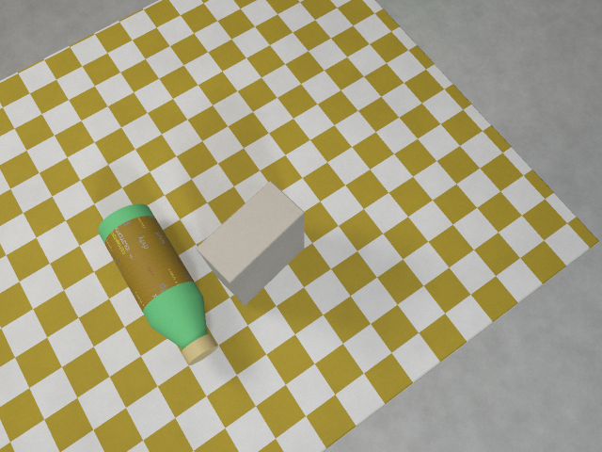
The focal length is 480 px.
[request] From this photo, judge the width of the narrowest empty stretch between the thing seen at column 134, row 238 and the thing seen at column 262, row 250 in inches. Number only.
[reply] 0.8
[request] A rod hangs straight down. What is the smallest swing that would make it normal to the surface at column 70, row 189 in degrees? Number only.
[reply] 0
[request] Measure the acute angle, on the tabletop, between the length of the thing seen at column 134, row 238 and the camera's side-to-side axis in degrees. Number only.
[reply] 56
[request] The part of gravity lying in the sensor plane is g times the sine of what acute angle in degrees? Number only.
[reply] 19
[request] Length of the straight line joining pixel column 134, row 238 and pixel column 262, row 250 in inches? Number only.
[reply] 5.4
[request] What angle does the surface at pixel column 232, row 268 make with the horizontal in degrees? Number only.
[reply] 0
